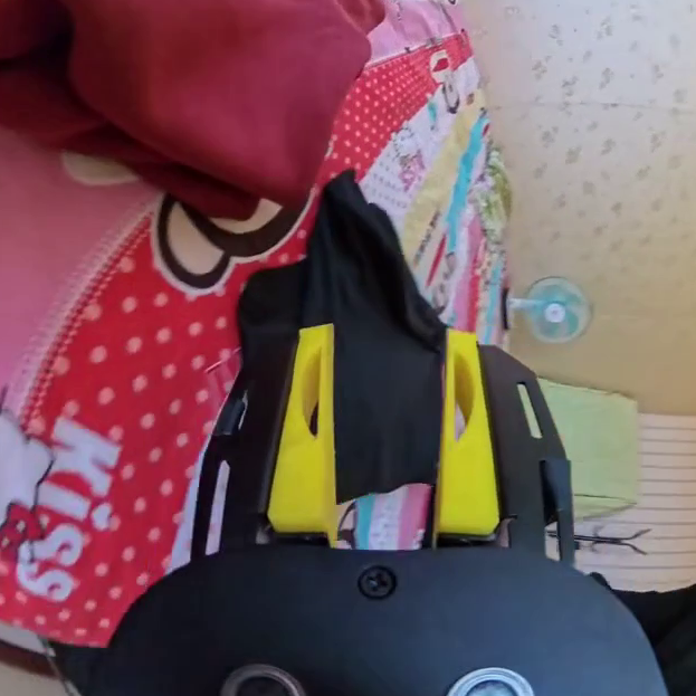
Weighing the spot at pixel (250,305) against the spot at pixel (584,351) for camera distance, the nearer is the spot at pixel (250,305).
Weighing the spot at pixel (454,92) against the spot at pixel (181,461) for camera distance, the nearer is the spot at pixel (181,461).
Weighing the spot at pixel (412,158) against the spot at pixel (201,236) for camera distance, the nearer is the spot at pixel (201,236).
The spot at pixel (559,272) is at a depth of 143 cm.
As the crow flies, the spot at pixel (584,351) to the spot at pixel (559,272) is 75 cm.
